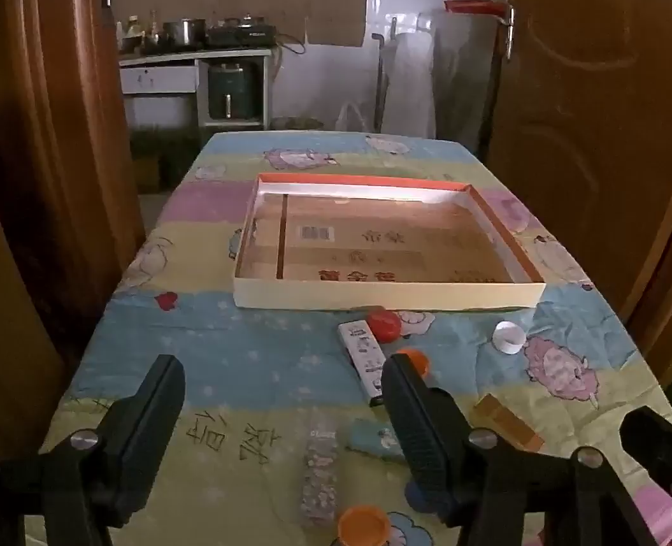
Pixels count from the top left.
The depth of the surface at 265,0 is 178 cm.
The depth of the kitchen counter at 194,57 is 147 cm.
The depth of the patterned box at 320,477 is 22 cm.
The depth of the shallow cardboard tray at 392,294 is 34 cm.
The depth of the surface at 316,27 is 190 cm.
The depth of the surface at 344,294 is 33 cm.
